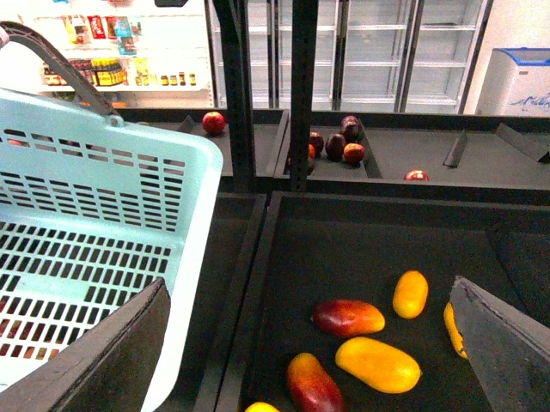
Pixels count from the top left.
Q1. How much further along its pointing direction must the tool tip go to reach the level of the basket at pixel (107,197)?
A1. About 326mm along the axis.

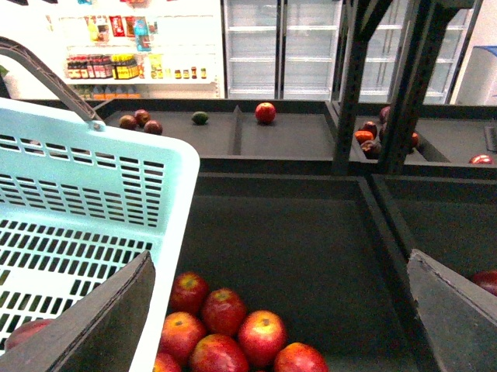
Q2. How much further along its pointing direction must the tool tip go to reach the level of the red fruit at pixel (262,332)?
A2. About 225mm along the axis.

